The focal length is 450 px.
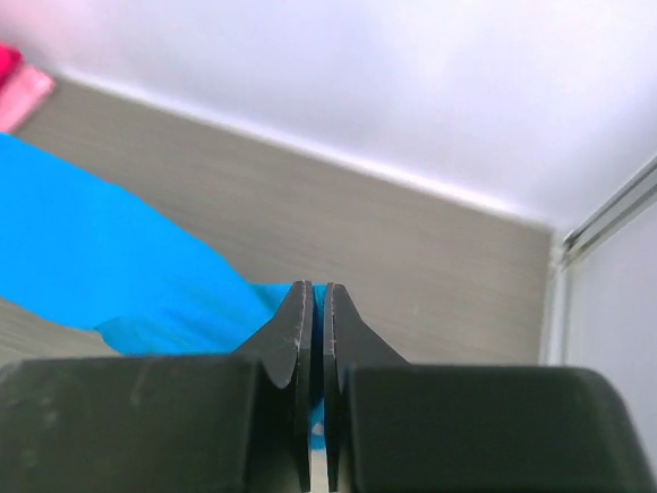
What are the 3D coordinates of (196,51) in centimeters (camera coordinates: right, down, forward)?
(-19.7, -29.0, 65.3)

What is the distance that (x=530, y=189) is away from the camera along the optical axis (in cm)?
66.4

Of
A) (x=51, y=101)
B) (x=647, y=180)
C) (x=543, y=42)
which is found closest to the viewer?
(x=543, y=42)

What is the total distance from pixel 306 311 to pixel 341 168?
0.622 m

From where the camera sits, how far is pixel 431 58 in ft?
1.772

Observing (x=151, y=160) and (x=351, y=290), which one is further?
(x=151, y=160)

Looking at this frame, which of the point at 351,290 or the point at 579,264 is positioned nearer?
the point at 351,290

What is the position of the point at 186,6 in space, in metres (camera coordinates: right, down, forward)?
(-0.193, -0.326, 0.592)

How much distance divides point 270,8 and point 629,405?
0.625 metres

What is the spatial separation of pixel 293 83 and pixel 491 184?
13.23 inches

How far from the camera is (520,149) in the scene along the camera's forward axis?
60.9cm

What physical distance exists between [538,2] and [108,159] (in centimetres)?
62.8

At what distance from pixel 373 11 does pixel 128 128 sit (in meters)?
0.448

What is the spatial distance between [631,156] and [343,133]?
0.394 meters

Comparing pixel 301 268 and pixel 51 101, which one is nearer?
pixel 301 268

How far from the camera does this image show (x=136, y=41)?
2.214ft

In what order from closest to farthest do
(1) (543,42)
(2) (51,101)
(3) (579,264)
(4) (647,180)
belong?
(1) (543,42), (4) (647,180), (3) (579,264), (2) (51,101)

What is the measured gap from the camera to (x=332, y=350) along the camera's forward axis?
3.47 inches

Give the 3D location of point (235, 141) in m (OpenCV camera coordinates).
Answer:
(-0.155, -0.174, 0.731)

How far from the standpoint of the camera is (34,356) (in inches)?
21.66

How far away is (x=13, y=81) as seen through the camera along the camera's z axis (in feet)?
2.382

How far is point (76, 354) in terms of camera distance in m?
0.555

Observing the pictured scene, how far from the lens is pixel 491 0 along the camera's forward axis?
0.461 meters
